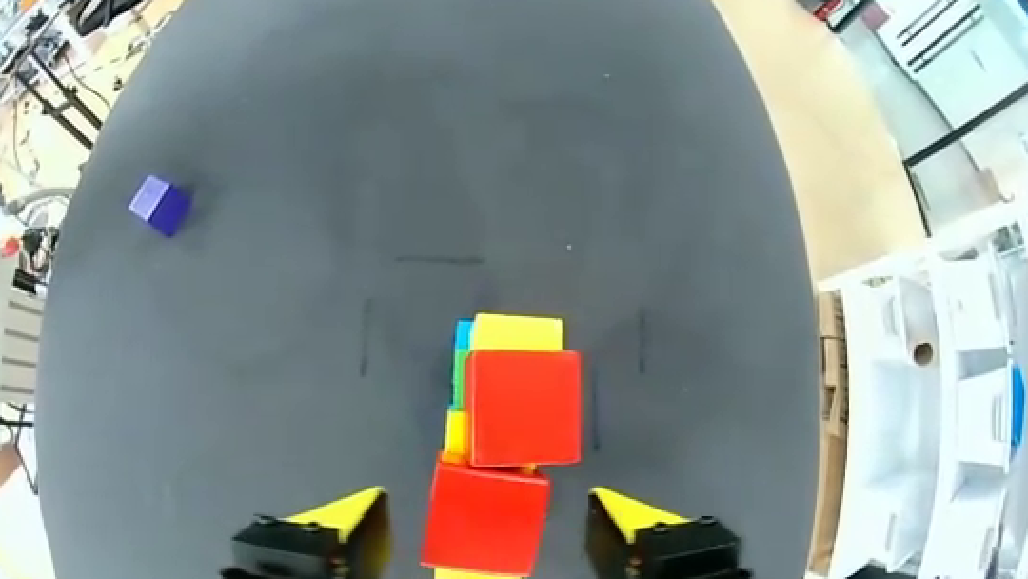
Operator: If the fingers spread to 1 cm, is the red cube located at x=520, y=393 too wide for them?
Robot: Yes.
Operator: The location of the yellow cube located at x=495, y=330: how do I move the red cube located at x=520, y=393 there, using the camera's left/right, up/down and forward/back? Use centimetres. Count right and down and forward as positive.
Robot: (-1, -2, 3)
